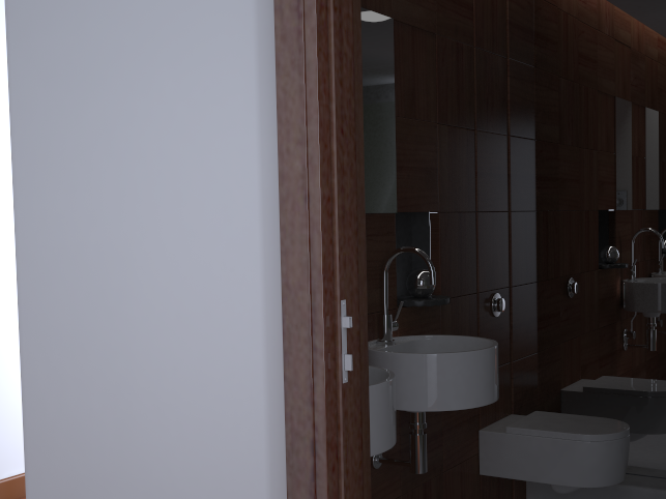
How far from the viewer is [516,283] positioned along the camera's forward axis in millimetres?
3871

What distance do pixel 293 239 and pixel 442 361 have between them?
3.97 ft

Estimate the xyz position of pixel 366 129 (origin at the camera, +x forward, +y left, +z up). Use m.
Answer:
(2.87, -0.10, 0.37)

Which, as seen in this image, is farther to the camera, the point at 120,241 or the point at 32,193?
the point at 32,193

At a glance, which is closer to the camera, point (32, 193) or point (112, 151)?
point (112, 151)

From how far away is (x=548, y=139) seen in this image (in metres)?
4.02

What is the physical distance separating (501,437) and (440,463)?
1.12 ft

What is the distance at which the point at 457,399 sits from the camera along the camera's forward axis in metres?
2.61

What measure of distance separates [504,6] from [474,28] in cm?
32

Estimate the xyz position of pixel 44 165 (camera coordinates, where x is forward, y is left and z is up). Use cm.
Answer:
(190, 58, 17)

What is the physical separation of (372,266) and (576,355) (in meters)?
1.49

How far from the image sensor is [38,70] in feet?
6.23

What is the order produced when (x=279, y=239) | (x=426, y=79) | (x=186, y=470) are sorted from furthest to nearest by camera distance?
(x=426, y=79)
(x=186, y=470)
(x=279, y=239)

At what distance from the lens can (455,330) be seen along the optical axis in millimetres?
3409

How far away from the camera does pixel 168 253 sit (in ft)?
5.66

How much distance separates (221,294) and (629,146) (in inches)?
105

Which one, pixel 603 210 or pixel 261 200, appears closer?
pixel 261 200

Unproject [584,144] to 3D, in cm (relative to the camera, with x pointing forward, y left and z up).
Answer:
(393, -109, 46)

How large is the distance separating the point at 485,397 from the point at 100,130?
4.59ft

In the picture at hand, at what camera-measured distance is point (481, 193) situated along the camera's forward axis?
3589 mm

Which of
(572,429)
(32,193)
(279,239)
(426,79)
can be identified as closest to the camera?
(279,239)

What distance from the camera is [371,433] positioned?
6.99 feet

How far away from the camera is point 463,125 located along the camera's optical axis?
3.46 meters
